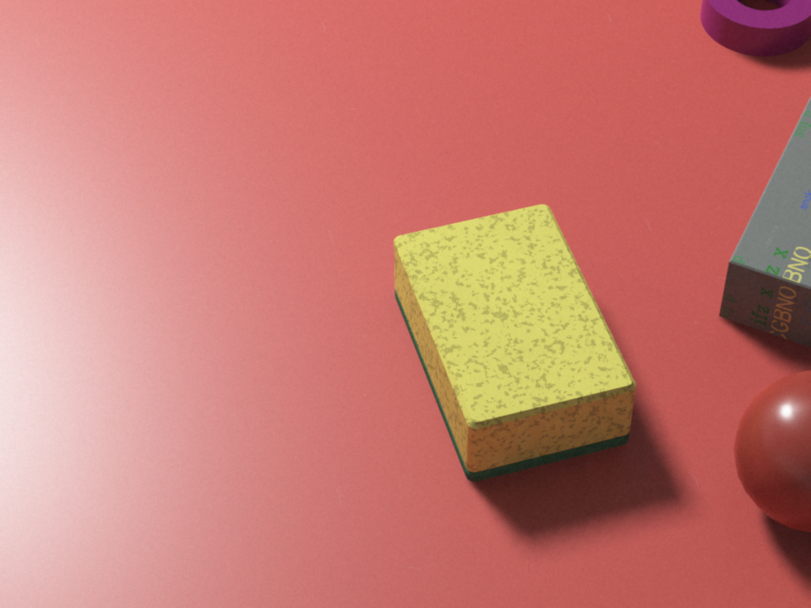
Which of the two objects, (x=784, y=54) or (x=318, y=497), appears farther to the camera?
(x=784, y=54)

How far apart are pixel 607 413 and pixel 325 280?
0.160 metres

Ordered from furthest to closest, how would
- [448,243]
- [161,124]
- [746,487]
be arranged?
[161,124]
[448,243]
[746,487]

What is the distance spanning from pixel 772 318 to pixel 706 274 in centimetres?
4.6

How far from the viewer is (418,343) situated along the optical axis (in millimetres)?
827

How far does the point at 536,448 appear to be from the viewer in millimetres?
784

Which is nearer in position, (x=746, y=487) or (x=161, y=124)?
(x=746, y=487)

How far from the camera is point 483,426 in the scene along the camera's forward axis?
2.498 feet

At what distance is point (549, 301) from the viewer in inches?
31.64

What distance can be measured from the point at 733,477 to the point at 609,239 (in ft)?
0.478

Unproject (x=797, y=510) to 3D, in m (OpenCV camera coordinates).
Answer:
(0.156, 0.082, 0.740)

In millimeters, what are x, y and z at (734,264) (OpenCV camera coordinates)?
(146, -17, 821)

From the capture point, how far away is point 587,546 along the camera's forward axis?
0.768 m

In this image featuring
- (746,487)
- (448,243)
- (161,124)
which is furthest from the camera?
(161,124)

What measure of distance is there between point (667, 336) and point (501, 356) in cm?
9.8

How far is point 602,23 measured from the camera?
38.82 inches

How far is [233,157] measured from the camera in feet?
3.021

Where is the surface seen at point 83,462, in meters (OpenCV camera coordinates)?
(-0.138, 0.068, 0.798)

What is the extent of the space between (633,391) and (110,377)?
23.4 cm

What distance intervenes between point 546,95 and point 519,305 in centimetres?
18.3

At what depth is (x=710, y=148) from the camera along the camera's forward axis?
36.34 inches

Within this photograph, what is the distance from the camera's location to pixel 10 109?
0.944 metres
